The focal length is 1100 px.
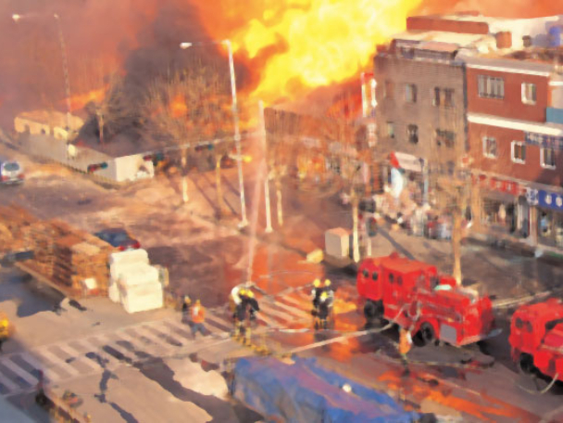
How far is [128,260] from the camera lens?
4219cm

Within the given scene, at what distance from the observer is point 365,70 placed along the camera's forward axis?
66177 mm

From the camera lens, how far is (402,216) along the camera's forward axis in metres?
50.9

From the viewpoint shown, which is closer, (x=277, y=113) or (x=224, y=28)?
(x=277, y=113)

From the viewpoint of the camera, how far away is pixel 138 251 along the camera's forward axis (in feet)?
139

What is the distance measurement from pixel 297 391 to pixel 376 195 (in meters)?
25.1

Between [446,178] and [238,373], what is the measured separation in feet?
51.5

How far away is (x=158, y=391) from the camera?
3400 centimetres

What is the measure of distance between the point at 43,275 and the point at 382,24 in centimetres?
3025

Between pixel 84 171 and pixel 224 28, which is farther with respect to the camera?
pixel 224 28

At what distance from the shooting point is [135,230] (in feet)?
175

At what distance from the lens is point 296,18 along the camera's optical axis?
6912 centimetres

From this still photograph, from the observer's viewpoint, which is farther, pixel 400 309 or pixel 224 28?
pixel 224 28

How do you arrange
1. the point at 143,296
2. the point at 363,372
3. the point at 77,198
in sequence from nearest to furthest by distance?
1. the point at 363,372
2. the point at 143,296
3. the point at 77,198

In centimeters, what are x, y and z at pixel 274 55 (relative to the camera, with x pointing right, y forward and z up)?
(-45, 7133, 1013)

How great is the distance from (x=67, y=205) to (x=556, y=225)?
26.6 m

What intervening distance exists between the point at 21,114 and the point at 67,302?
3230 centimetres

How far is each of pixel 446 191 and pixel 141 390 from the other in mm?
15367

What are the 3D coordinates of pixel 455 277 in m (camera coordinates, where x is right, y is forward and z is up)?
(6.68, 42.15, -2.55)

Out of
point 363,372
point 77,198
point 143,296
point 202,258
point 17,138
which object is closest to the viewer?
point 363,372

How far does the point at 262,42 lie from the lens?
237 ft

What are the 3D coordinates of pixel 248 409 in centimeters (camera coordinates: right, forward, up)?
(-96, 3205, -577)

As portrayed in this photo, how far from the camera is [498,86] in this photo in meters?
47.3
